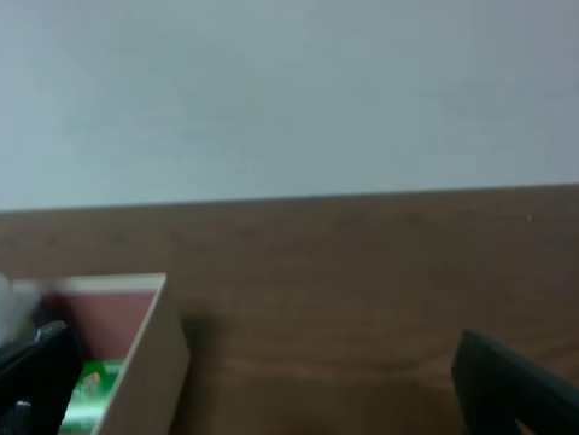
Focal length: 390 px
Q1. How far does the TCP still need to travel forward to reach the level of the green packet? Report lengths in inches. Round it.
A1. 5 inches

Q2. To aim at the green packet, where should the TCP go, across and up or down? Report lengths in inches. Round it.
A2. left: 5 inches; down: 7 inches

